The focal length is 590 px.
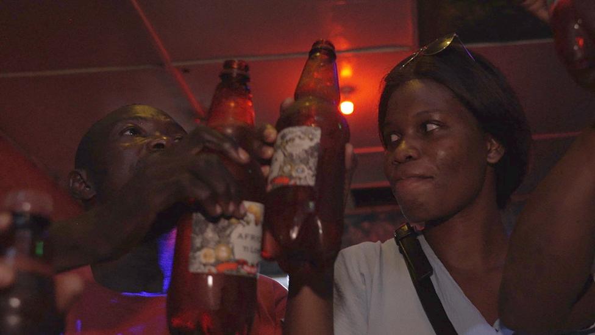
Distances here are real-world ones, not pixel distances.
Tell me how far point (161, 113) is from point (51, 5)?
1.17 metres

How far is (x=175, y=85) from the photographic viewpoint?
2773mm

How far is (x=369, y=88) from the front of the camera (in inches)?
113

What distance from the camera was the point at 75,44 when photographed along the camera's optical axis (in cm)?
240

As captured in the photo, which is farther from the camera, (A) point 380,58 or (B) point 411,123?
(A) point 380,58

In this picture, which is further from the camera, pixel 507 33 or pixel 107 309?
pixel 507 33

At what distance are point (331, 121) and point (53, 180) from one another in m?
3.48

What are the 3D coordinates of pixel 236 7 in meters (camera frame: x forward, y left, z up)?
(2.21, 0.23, 0.60)

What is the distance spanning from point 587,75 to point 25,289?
1.98 ft

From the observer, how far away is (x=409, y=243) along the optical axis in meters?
1.09

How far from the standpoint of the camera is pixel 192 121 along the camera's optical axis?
3.18 m

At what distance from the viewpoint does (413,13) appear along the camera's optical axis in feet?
7.48

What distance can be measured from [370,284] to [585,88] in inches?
21.7

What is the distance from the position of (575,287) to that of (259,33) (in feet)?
5.96

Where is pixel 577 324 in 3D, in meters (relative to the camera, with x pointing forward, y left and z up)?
(0.90, -0.43, -0.24)

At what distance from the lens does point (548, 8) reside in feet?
2.29

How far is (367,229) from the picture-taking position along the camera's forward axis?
4516mm

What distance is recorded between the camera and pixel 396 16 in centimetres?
230

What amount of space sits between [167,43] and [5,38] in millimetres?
634

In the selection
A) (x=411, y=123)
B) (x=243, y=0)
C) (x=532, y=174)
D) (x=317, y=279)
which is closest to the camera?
(x=317, y=279)

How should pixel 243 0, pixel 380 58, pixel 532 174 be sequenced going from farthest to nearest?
pixel 532 174, pixel 380 58, pixel 243 0

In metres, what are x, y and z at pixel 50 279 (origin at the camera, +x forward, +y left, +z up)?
(0.58, 0.24, -0.11)

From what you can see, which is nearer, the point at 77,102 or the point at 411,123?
the point at 411,123
